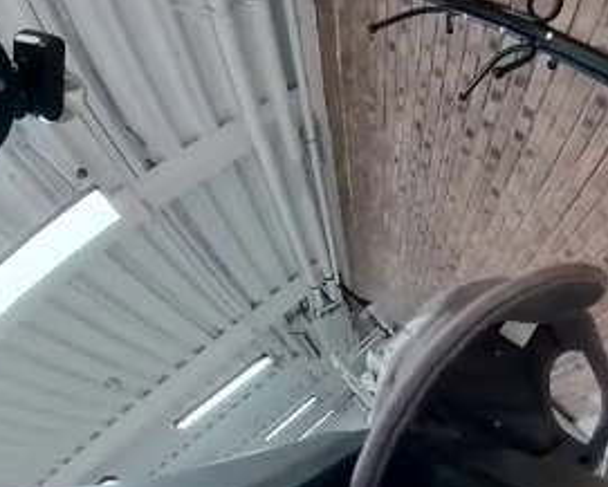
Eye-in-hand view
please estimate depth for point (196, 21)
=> 159.1 cm
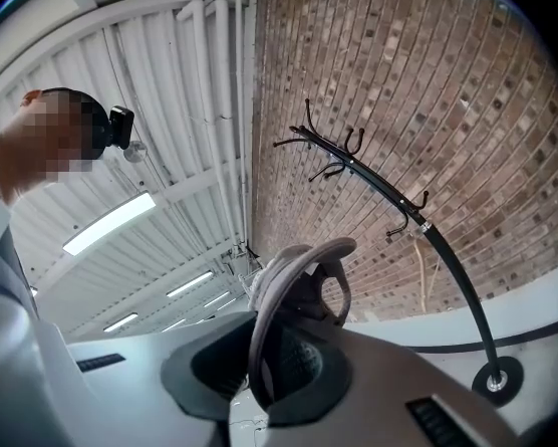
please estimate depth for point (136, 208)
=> 117.9 cm
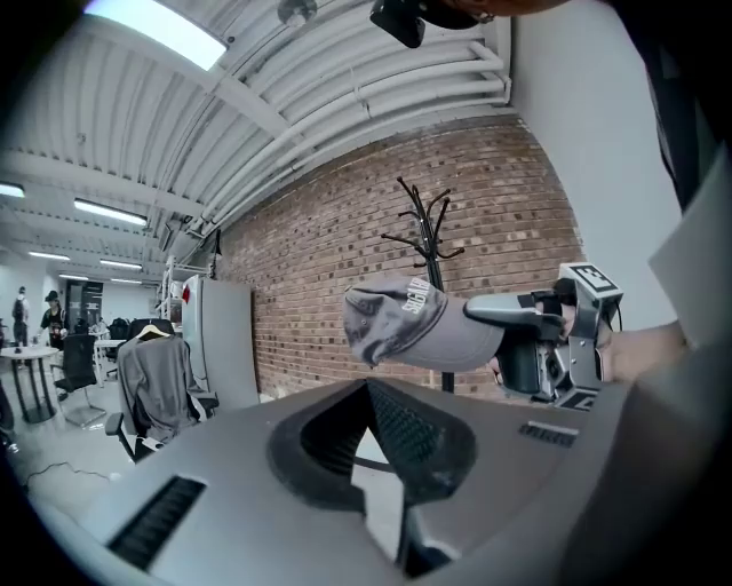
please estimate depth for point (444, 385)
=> 64.9 cm
